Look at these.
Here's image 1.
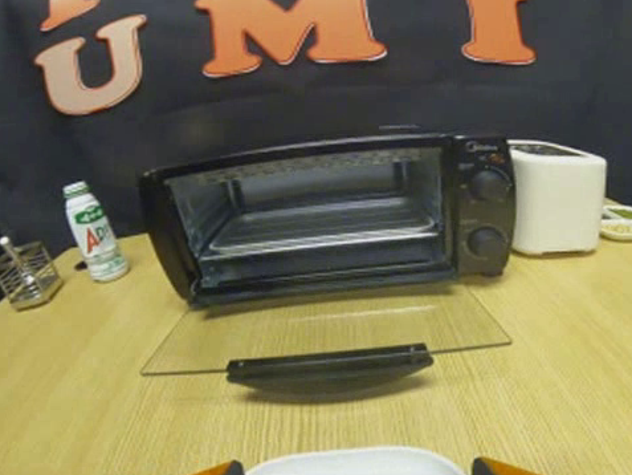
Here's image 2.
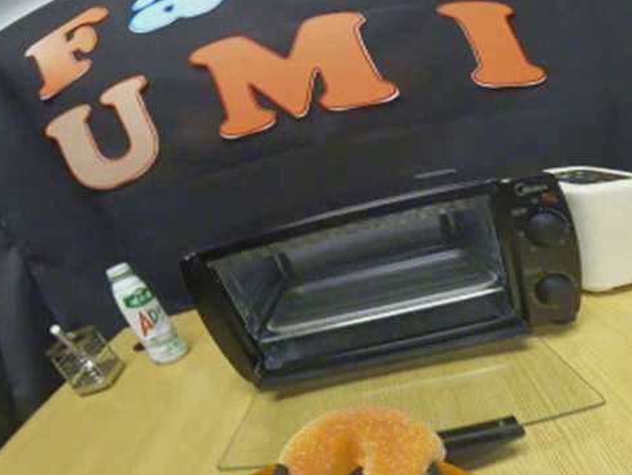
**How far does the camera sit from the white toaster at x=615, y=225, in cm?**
Approx. 38.9 cm.

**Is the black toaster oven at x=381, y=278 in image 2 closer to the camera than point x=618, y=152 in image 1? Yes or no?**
Yes.

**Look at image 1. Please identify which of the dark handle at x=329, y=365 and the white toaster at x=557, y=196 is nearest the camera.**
The dark handle.

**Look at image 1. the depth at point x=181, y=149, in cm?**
Approx. 93.7 cm.

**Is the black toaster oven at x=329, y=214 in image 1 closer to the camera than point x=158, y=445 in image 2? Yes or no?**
No.

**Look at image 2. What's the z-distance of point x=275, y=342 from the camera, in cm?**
Approx. 42.2 cm.

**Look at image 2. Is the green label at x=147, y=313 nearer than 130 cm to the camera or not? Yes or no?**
Yes.

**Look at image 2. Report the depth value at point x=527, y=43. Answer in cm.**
Approx. 75.0 cm.

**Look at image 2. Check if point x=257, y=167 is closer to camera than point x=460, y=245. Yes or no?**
No.

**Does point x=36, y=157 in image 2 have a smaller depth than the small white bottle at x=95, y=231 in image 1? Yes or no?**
No.

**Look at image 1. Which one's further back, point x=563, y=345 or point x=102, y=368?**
Point x=102, y=368.

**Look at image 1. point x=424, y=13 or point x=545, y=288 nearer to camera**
Point x=545, y=288.

